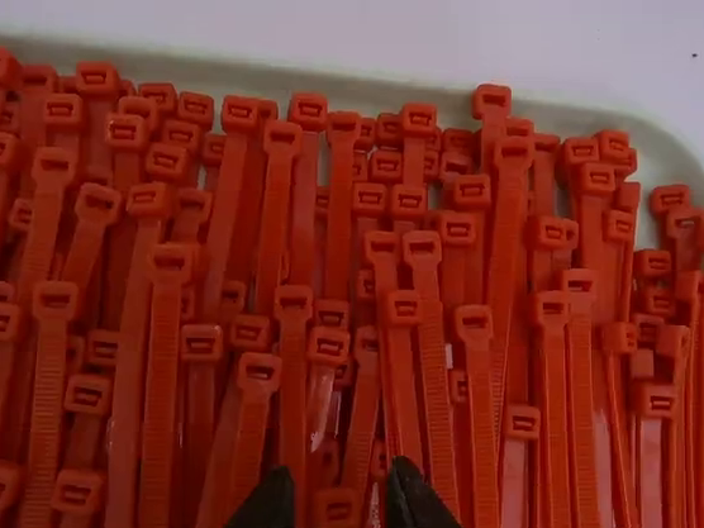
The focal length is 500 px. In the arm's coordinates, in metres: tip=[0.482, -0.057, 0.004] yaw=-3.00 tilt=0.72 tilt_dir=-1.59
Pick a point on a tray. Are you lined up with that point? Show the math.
Tray: pixel (653, 125)
Going straight down, the gripper lands at: (334, 481)
Offset right in the picture ≈ 0.094 m
Offset up in the picture ≈ 0.097 m
Picture right, in the arm's axes = (cos(yaw), sin(yaw)) = (cos(-3.00), sin(-3.00)) = (-0.990, -0.141)
Picture up, in the arm's axes = (-sin(yaw), cos(yaw)) = (0.141, -0.990)
Move = offset right × picture right + offset up × picture up = 0.094 × (-0.990, -0.141) + 0.097 × (0.141, -0.990) = (-0.079, -0.109) m
New position = tip + move = (0.482, -0.057) + (-0.079, -0.109) = (0.403, -0.166) m
Length of the move = √((-0.079)² + (-0.109)²) = 0.135 m
Lined up (within 0.02 m)? 0.135 ≥ 0.02, so no
